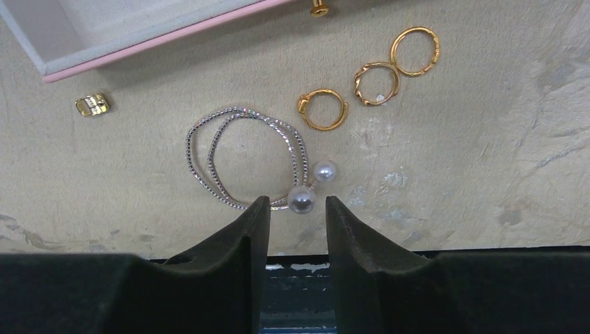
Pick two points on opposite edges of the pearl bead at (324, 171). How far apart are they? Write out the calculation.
Physical span ≈ 1.2 cm
Edges: (314, 171), (336, 171)
Span in pixels = 336 − 314 = 22 px
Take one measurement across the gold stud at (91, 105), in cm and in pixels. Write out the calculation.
Physical span ≈ 1.4 cm
Edges: (77, 109), (106, 101)
Span in pixels = √((106 − 77)² + (109 − 101)²) = 30 px
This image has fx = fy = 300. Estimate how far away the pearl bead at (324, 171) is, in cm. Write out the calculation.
Distance from the camera = focal length × physical span ÷ span in pixels = 300 × 1.2 ÷ 22 = 16.4 cm
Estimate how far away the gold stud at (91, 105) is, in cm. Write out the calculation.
Distance from the camera = focal length × physical span ÷ span in pixels = 300 × 1.4 ÷ 30 = 14.0 cm
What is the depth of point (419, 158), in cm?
16.0
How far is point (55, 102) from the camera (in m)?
0.152
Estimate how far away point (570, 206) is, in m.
0.171
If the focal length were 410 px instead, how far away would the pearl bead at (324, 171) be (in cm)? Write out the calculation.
Distance from the camera = focal length × physical span ÷ span in pixels = 410 × 1.2 ÷ 22 = 22.4 cm
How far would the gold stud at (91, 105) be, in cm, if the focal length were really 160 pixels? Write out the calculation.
Distance from the camera = focal length × physical span ÷ span in pixels = 160 × 1.4 ÷ 30 = 7.5 cm
